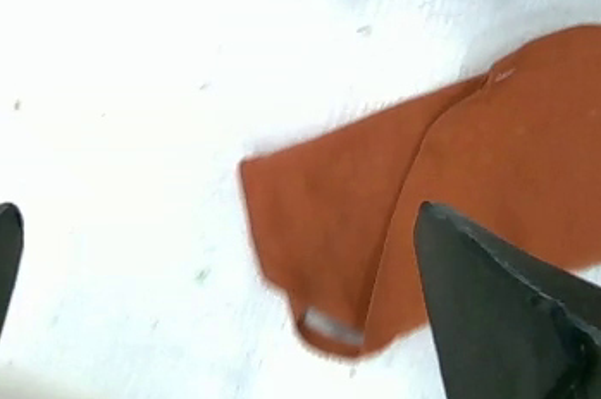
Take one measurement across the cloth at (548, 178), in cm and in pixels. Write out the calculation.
Actual size ~ 8.5 cm
Opposite edges: (505, 58), (580, 267)
Size in pixels = sqrt((580 - 505)**2 + (267 - 58)**2) = 222 px
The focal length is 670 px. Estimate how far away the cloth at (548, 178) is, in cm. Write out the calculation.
Distance from the camera = focal length * actual size / size in pixels = 670 * 8.5 / 222 = 25.7 cm
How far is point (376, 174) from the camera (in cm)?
27.5
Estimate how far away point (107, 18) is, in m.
0.32
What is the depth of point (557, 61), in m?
0.26
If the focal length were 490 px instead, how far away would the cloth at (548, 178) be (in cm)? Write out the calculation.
Distance from the camera = focal length * actual size / size in pixels = 490 * 8.5 / 222 = 18.8 cm
